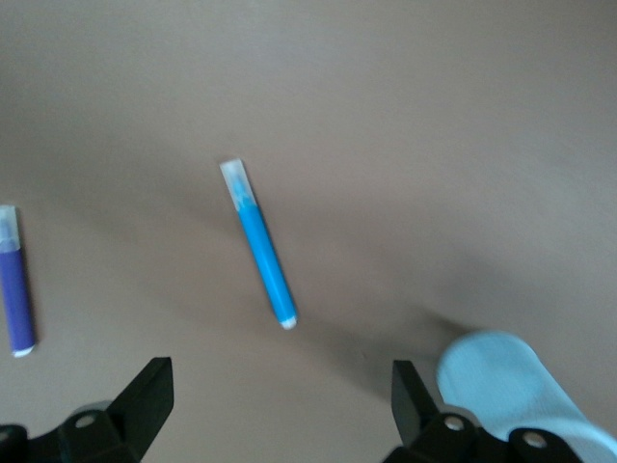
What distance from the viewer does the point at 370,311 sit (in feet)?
0.97

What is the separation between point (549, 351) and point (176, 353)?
0.31 metres

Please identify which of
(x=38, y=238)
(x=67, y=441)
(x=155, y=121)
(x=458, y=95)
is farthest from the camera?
(x=38, y=238)

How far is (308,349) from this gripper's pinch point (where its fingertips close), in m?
0.15

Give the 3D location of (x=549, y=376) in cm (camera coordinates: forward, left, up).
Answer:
(24.8, -16.1, -9.7)

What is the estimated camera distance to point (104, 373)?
1.097ft

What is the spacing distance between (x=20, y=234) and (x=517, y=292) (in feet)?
1.30

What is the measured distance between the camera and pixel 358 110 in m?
0.26

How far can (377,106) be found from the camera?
9.96 inches

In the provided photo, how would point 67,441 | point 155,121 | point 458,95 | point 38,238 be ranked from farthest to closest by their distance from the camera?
point 38,238, point 155,121, point 458,95, point 67,441

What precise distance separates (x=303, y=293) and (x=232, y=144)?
0.13m

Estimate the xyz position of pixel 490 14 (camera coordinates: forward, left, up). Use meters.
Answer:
(0.233, -0.113, 0.137)

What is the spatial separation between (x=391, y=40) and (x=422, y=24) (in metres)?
0.02

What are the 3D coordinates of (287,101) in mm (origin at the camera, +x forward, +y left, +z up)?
(257, 16, 90)

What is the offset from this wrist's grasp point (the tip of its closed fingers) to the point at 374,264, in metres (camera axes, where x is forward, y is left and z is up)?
(0.121, -0.059, 0.036)

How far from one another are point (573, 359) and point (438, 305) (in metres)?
0.12

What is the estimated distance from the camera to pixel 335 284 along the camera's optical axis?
0.29 m

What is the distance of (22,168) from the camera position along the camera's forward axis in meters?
0.28

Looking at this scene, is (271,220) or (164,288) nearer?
(271,220)

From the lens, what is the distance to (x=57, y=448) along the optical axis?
0.10 m

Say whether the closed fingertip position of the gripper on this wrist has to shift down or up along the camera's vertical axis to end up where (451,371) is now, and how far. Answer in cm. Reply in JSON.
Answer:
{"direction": "down", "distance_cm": 4.4}

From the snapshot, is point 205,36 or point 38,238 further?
point 38,238

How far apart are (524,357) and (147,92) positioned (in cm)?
32.8

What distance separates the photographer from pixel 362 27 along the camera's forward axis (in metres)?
0.24

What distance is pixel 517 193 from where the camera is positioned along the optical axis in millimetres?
262

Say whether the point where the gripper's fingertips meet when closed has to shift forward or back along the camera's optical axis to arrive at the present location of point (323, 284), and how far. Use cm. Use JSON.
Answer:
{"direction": "forward", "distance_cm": 12.9}
